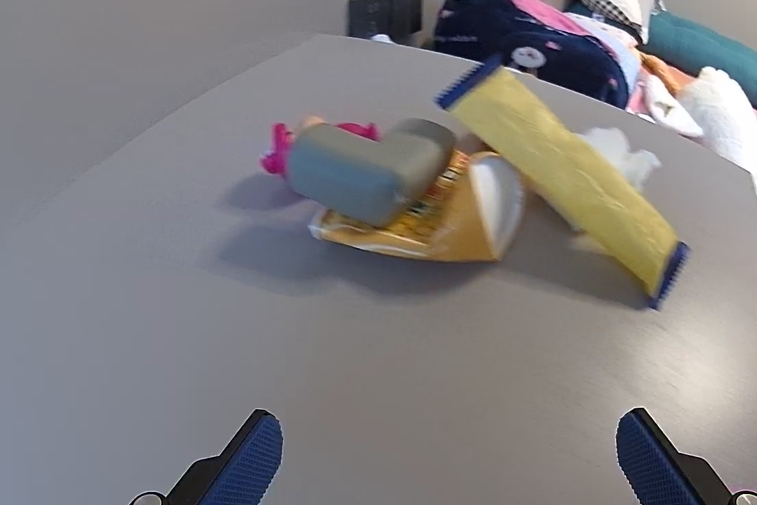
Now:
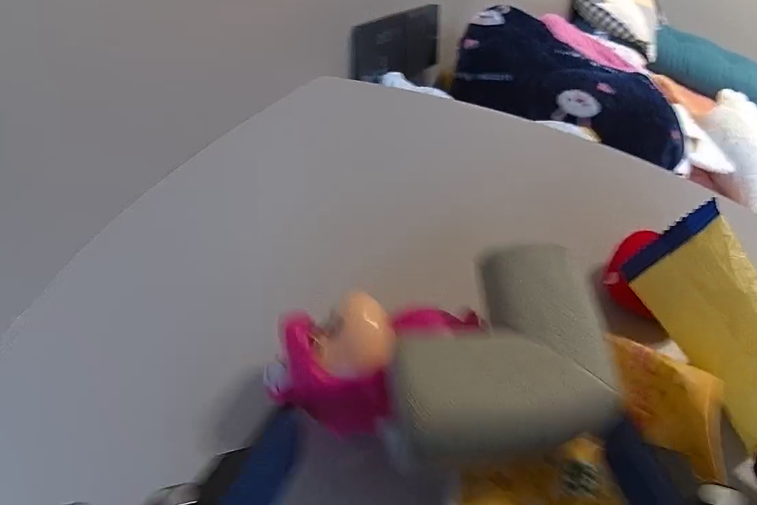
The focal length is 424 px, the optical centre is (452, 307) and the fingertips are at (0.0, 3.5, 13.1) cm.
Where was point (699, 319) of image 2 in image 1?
[506, 133]
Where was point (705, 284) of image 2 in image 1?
[503, 108]
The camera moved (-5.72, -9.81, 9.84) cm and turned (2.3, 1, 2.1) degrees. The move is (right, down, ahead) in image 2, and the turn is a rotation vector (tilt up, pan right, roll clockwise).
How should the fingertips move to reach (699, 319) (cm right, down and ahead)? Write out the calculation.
In image 1: (506, 133)
Lens distortion: too large to triangulate
Depth by eye ≈ 13.6 cm
Right of the camera ≈ 9.0 cm
Down from the camera ≈ 0.4 cm
Offset = (right, down, depth) − fingertips = (9.0, 0.4, 13.6) − (0.0, 3.5, 13.1) = (9.0, -3.1, 0.5) cm
Between the fingers? no
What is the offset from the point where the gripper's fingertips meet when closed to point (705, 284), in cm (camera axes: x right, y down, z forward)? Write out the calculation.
In image 1: (503, 108)
Lens distortion: too large to triangulate
Depth by eye ≈ 13.2 cm
Right of the camera ≈ 9.1 cm
Down from the camera ≈ -0.8 cm
Offset = (right, down, depth) − fingertips = (9.1, -0.8, 13.2) − (0.0, 3.5, 13.1) = (9.1, -4.3, 0.1) cm
Between the fingers? no
